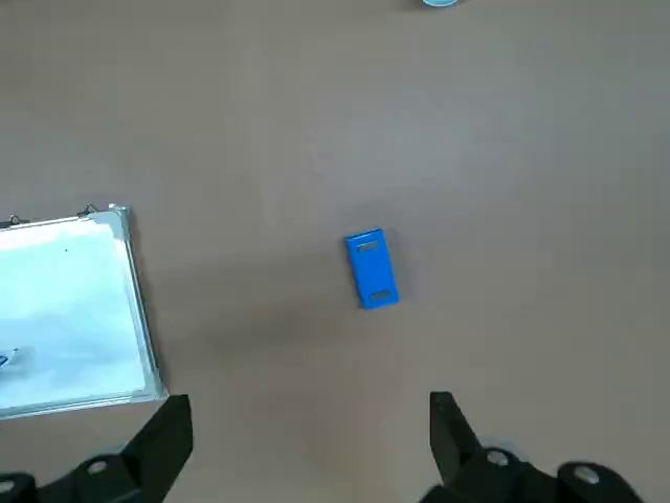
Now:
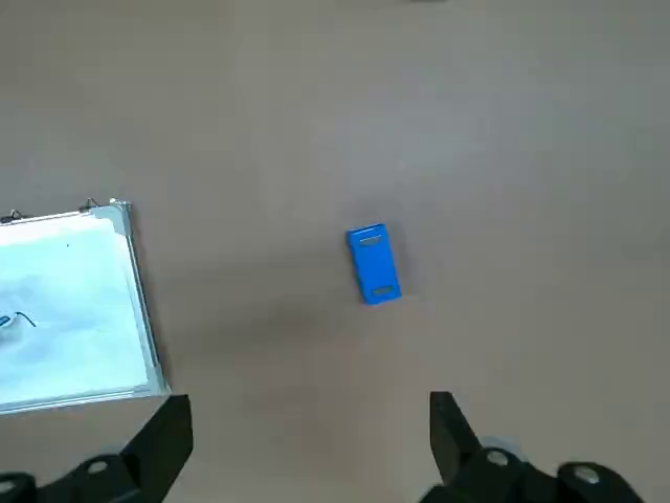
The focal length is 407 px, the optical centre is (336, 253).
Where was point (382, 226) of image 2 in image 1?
[379, 232]
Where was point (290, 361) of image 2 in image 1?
[288, 365]
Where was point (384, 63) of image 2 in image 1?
[381, 70]
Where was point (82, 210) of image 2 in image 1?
[80, 215]
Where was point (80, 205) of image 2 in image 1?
[79, 211]
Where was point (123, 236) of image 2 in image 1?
[121, 241]
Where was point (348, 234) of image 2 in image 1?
[345, 239]
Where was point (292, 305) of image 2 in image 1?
[290, 310]
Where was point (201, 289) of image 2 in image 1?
[199, 294]
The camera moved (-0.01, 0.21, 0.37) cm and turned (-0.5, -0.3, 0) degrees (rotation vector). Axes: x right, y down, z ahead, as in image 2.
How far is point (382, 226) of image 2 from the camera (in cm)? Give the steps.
Same point in image 1: (379, 232)
Lens distortion: small
Without the rotation = (379, 232) rotated by (0.5, 0.3, 0) degrees = (381, 228)
Shift in y = 228 − 226 = 2 px, too small to triangulate
Estimated depth ≈ 56.2 cm
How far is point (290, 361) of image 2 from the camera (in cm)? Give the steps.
Same point in image 1: (288, 365)
Lens distortion: small
Without the rotation = (288, 365) rotated by (0.5, 0.3, 0) degrees = (290, 361)
Shift in x = 290 − 290 = 0 px, too small to triangulate
Estimated depth ≈ 62.2 cm
